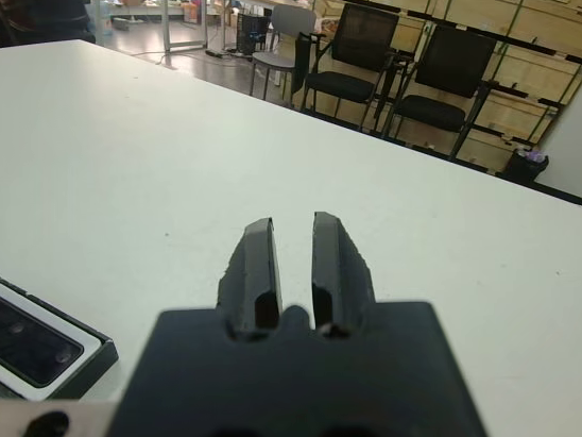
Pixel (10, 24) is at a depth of 60 inches.
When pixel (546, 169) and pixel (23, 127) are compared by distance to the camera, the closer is pixel (23, 127).
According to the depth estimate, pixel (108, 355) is 7 inches from the camera.
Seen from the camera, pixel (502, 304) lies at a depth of 11 inches.
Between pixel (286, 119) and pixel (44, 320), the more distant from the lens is pixel (286, 119).
